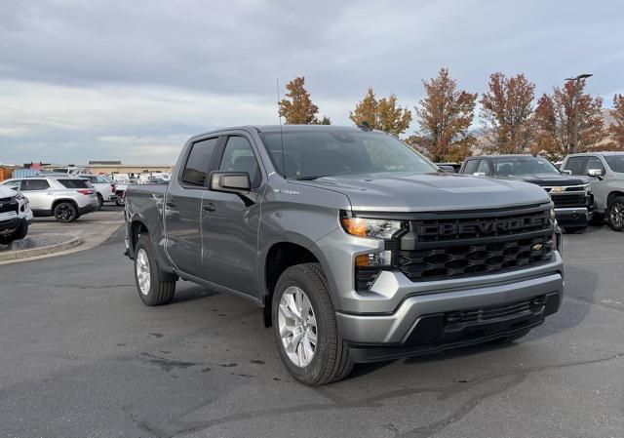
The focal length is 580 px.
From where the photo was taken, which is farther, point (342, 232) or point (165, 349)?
point (165, 349)

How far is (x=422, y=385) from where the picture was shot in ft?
13.3

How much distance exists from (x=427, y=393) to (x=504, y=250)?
43.3 inches

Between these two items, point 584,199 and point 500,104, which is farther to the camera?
point 500,104

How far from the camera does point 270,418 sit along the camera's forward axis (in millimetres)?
3590

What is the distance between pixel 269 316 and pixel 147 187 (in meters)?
2.92

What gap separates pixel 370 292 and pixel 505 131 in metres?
32.1

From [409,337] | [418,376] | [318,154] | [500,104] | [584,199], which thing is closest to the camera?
[409,337]

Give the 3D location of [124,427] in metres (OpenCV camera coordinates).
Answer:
(-1.15, 1.27, 3.52)

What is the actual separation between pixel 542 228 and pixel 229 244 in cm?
251

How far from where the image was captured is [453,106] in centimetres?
3275

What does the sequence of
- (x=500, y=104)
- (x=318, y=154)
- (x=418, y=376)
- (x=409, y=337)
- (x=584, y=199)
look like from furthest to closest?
(x=500, y=104) → (x=584, y=199) → (x=318, y=154) → (x=418, y=376) → (x=409, y=337)

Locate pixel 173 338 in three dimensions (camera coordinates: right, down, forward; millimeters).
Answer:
(-1310, 1131, 5438)

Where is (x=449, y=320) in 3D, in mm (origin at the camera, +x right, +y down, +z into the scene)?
(856, 629, 3580)

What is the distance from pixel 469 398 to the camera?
3797 mm

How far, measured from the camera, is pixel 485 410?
361 centimetres

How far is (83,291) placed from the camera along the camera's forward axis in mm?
7820

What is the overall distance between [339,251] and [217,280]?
6.42ft

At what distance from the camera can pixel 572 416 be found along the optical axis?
3.51m

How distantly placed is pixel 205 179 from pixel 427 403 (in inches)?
120

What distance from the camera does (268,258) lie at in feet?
14.8

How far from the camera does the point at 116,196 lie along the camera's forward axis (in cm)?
2919
